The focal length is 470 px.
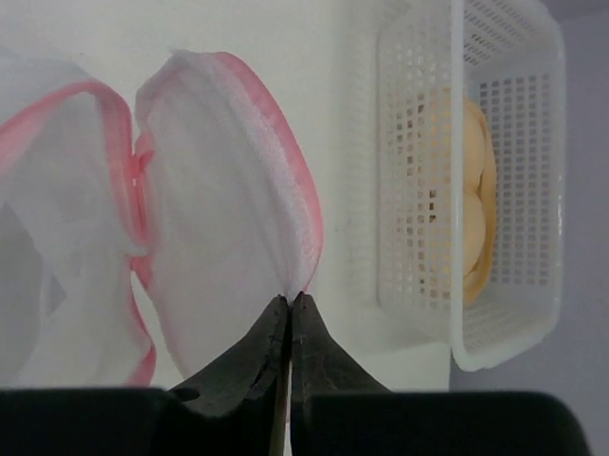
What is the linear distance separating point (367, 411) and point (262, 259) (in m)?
0.132

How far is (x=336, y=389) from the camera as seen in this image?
76 millimetres

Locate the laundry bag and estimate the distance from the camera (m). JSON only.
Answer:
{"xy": [213, 195], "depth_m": 0.180}

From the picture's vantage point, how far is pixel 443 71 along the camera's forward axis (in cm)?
37.6

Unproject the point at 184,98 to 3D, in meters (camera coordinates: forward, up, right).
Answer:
(0.176, 0.048, -0.045)

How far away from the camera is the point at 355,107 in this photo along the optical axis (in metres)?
0.436

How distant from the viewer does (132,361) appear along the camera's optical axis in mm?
276

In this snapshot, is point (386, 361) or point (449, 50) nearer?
point (449, 50)

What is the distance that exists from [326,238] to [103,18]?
231 mm

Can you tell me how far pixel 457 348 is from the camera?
1.191ft

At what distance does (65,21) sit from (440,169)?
276 millimetres

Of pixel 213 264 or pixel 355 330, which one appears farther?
pixel 355 330

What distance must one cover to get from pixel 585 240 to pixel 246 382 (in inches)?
21.76

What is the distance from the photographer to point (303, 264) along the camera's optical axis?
0.478 feet

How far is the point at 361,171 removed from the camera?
0.442 metres

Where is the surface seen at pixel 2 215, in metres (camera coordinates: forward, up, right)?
(0.232, 0.006, -0.150)

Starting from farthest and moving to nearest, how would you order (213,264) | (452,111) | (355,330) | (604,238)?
(604,238) > (355,330) > (452,111) > (213,264)

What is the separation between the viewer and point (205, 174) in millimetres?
181
